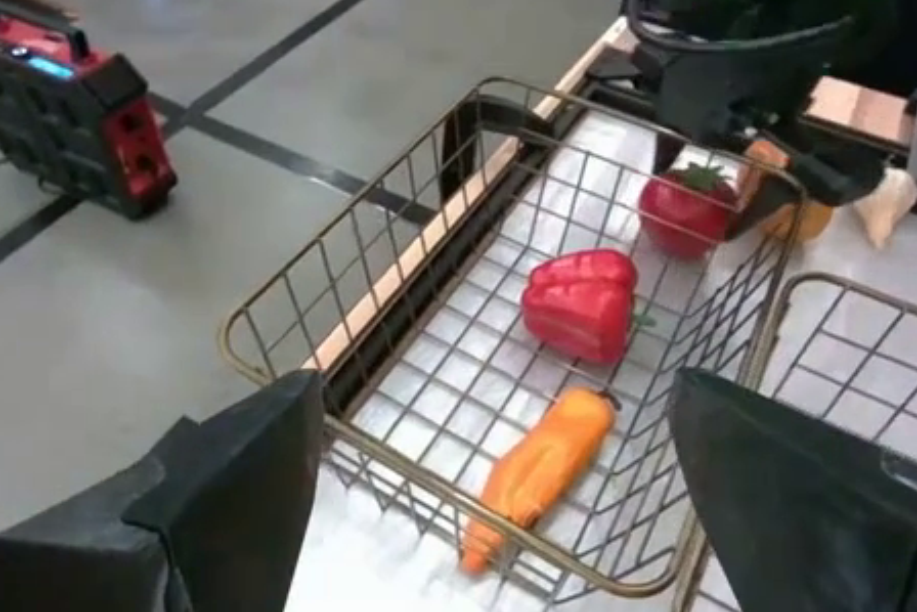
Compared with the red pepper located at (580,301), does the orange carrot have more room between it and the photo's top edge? Yes.
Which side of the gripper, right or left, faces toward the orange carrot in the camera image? Right.
